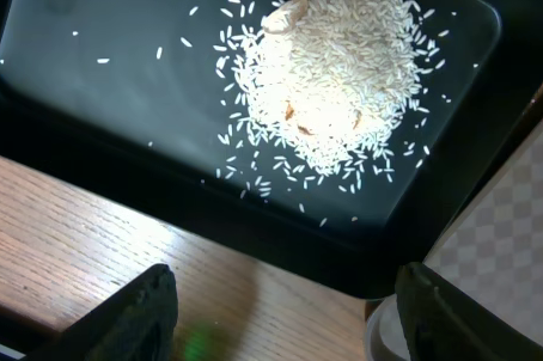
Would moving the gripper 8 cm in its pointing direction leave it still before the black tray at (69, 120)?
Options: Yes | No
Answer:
Yes
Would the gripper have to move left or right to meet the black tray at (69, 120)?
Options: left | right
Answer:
left
